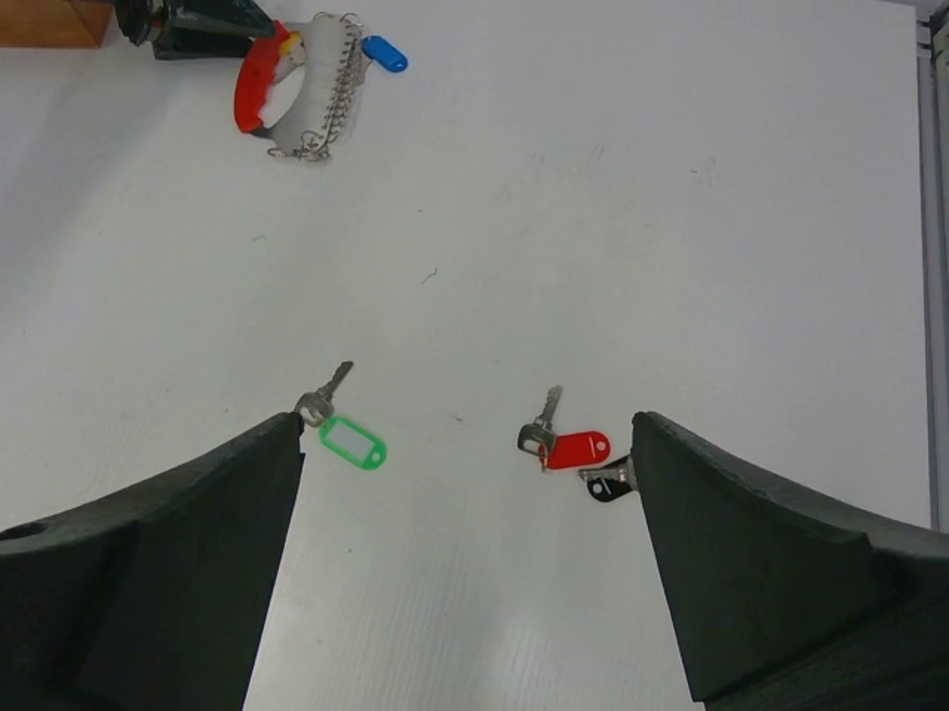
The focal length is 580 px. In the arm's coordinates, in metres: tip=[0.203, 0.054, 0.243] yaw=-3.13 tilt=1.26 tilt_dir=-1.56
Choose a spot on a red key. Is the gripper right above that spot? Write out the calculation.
Red key: pixel (584, 448)
Going straight down, the gripper lands at: (469, 516)
Error right in the picture ≈ 0.078 m
Error up in the picture ≈ 0.043 m
Picture right, in the arm's axes = (cos(yaw), sin(yaw)) = (cos(-3.13), sin(-3.13)) = (-1.000, -0.012)
Picture up, in the arm's axes = (-sin(yaw), cos(yaw)) = (0.012, -1.000)
Move = error right × picture right + error up × picture up = 0.078 × (-1.000, -0.012) + 0.043 × (0.012, -1.000) = (-0.077, -0.044) m
New position = tip + move = (0.203, 0.054) + (-0.077, -0.044) = (0.126, 0.010) m
Length of the move = √((-0.077)² + (-0.044)²) = 0.089 m
Lined up (within 0.02 m)? 0.089 ≥ 0.02, so no
